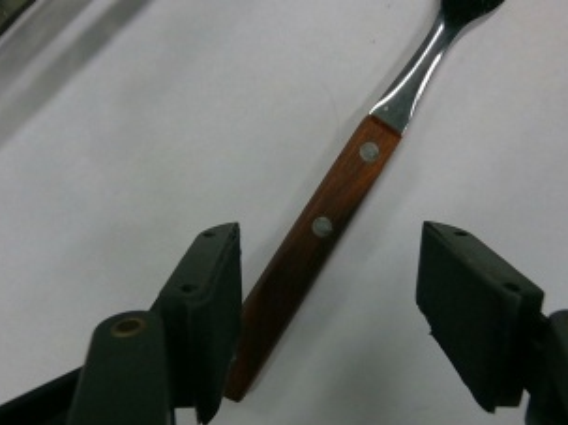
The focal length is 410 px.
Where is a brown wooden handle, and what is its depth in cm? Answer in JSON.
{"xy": [274, 300], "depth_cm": 12.7}
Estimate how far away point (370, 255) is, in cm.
13.2
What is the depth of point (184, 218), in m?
0.131
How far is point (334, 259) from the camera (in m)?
0.132
